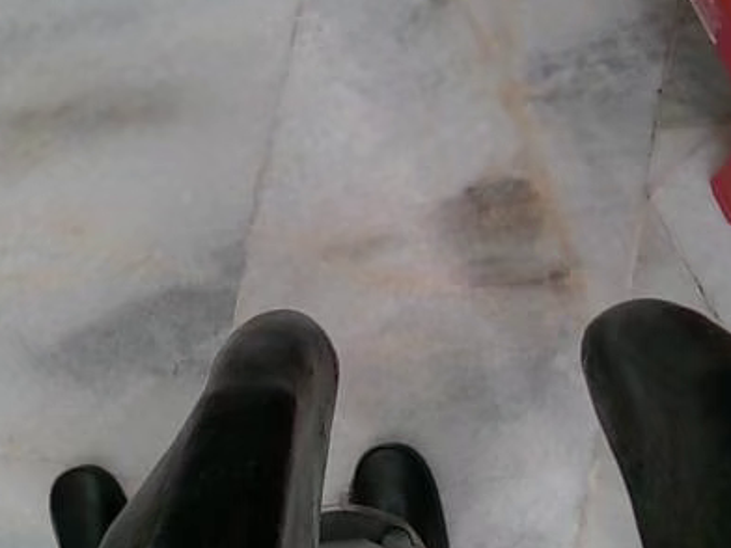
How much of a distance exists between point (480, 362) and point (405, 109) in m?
0.222

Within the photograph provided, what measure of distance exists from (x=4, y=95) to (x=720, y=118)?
619 millimetres

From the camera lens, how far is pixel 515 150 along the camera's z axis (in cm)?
62.8

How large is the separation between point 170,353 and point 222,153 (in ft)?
0.587

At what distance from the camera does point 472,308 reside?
0.621 m

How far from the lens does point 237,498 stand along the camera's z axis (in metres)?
0.059

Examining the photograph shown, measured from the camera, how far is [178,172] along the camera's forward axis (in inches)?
25.89

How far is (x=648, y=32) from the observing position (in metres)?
0.620

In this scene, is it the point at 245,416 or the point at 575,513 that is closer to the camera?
the point at 245,416

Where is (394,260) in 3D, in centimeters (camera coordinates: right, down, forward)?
(2.3, -1.1, 63.1)

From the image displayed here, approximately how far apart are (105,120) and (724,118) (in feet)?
1.712

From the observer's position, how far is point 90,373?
64.8cm

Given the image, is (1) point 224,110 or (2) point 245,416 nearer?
(2) point 245,416

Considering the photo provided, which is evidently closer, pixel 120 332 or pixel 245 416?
pixel 245 416

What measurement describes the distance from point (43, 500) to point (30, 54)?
15.80 inches

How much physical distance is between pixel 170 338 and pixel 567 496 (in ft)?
1.168

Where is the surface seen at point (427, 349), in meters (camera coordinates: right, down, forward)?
(0.051, 0.064, 0.622)

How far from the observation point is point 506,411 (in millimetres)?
609

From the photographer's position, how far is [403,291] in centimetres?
62.8

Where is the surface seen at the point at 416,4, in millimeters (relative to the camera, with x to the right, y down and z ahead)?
(43, -227, 646)

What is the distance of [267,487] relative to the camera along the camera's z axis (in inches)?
2.41
